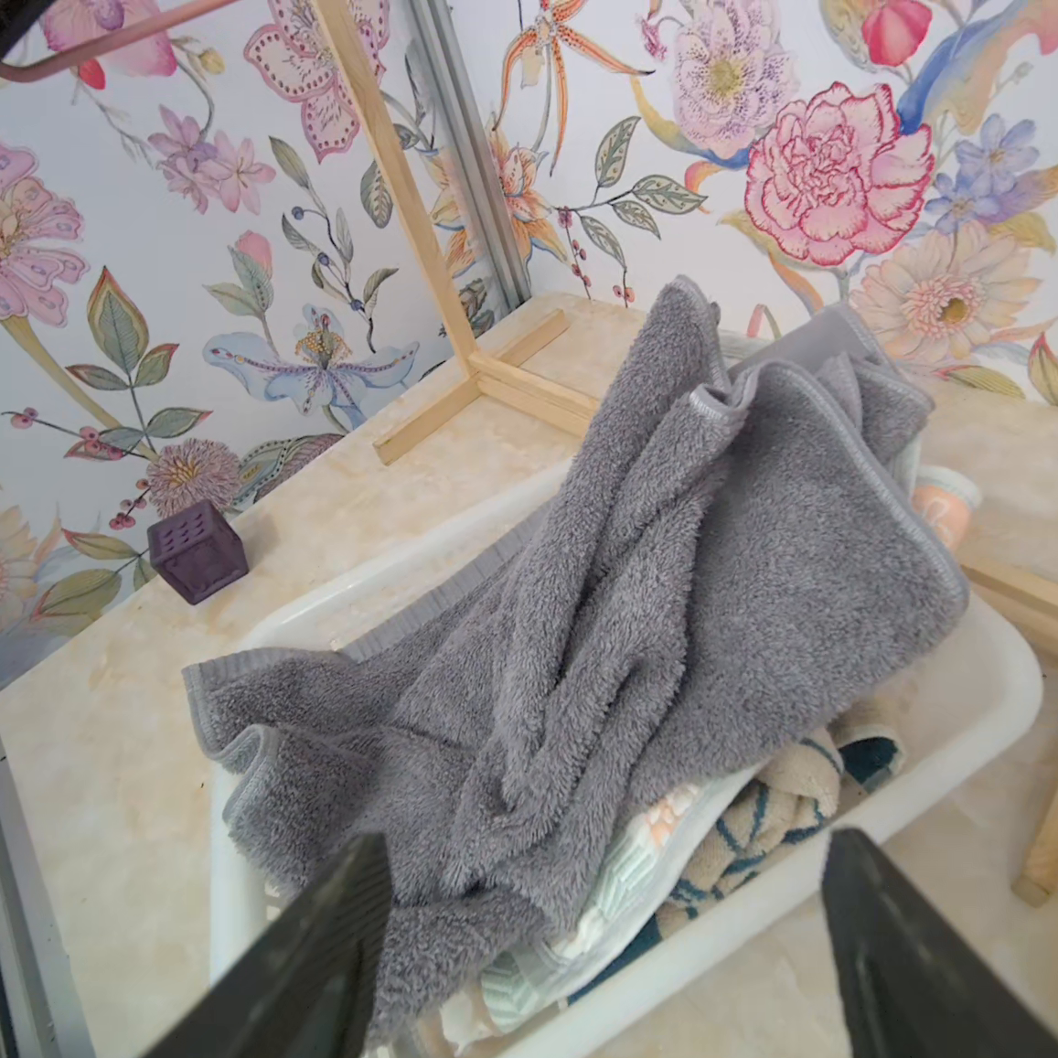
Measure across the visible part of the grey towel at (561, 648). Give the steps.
Physical size ≈ 36.5 cm
Endpoints: (267, 875), (905, 384)
Size in pixels = sqrt((905 - 267)^2 + (875 - 384)^2) = 805 px
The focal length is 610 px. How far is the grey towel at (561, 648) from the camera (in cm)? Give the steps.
Depth = focal length * physical size / size in pixels = 610 * 36.5 / 805 = 27.7 cm
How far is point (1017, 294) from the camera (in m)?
0.46
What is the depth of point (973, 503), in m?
0.29
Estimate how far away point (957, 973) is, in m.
0.07
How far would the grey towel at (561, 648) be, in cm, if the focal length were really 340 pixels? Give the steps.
Depth = focal length * physical size / size in pixels = 340 * 36.5 / 805 = 15.4 cm
